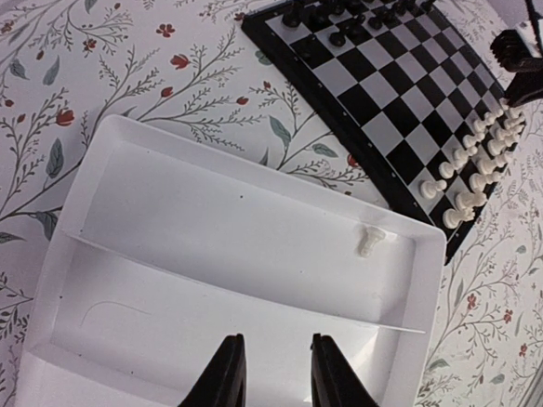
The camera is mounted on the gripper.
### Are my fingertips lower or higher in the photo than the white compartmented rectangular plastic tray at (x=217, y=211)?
Lower.

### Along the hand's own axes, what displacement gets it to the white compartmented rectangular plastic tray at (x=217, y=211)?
4.3cm to the left / 2.1cm down / 12.7cm forward.

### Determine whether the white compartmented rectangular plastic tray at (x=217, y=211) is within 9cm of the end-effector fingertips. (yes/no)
No.

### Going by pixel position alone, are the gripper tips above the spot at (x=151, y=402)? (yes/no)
Yes.

